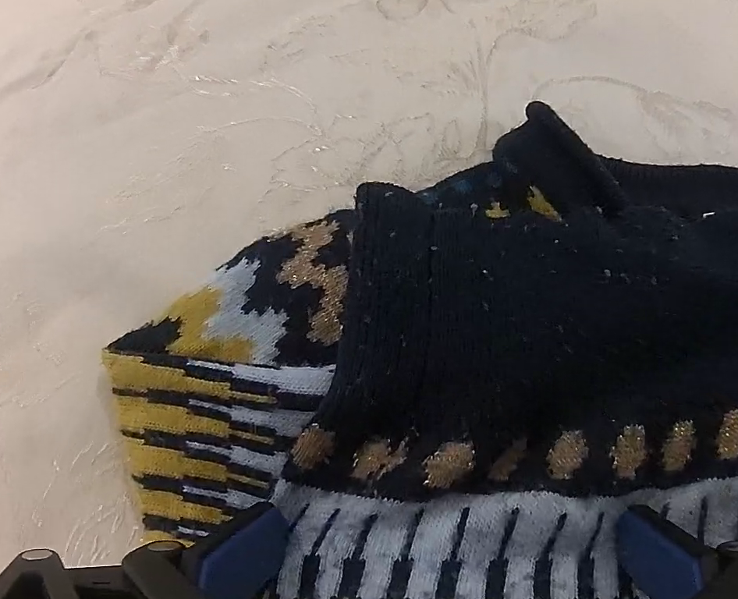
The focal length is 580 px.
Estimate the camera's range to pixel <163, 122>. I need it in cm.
Approximately 25.6 cm.
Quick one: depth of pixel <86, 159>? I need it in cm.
About 25.4 cm.
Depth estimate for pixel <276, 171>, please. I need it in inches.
Pixel <276, 171> sits about 8.9 in away.
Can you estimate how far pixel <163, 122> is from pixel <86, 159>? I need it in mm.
roughly 42 mm
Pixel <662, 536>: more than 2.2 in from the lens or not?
yes
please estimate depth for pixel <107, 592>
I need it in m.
I'd say 0.082 m.
